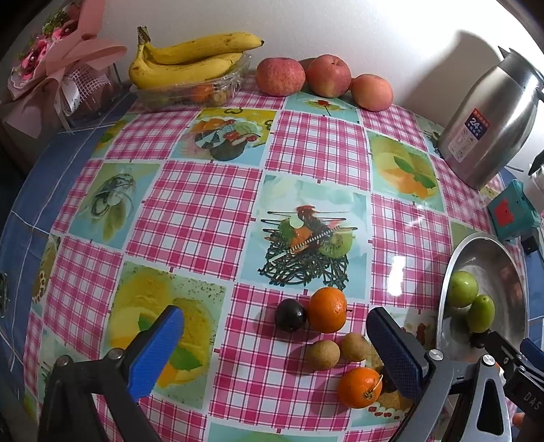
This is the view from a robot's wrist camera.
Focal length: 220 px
Can you tell how far the spot at pixel column 193, row 146 is from the camera? Roughly is fine.
256 mm.
Can you tell how far the spot at pixel column 346, row 163 is from the camera? Roughly is fine.
250 mm.
Can you tell how far the spot at pixel column 325, row 87 is from the camera? Roughly is fine.
305 mm.
Can you tell how far the spot at pixel column 342, row 64 is from the camera? Roughly is fine.
285 mm.
Can you tell how far the spot at pixel column 398, row 82 is from the camera? Roughly is fine.
307 mm.
Can you tell how far the spot at pixel column 87, row 201 is from the camera? Roughly is fine.
220 mm.
Q: distance between the spot at pixel column 87, row 201 and the spot at pixel column 346, row 163? Roughly is fine.
343 mm.
What distance is the spot at pixel column 454, row 309 from the camera at? Roughly is fine.
171 mm.
